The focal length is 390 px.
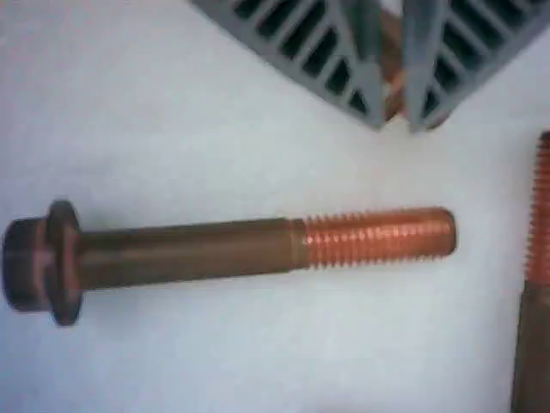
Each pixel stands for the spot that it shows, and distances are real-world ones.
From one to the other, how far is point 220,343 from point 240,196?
0.059m

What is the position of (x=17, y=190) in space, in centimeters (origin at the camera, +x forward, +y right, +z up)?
(16.7, -10.6, 0.5)

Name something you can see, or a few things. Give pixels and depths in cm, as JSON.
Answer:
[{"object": "loose bolt", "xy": [233, 249], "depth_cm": 13.6}]

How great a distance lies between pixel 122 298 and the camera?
0.160 m

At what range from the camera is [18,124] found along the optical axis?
17.2 cm

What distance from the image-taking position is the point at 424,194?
16.1 cm

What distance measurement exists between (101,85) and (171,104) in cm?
3.3

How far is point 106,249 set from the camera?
0.443 feet

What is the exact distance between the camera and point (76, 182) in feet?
0.549

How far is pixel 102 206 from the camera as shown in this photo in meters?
0.165

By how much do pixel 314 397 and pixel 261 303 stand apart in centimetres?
4.1

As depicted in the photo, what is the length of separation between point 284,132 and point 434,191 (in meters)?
0.067

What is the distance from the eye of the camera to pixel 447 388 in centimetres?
15.0

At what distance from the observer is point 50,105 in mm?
172

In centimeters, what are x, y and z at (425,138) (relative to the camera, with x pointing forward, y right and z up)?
(16.4, 6.7, 2.6)
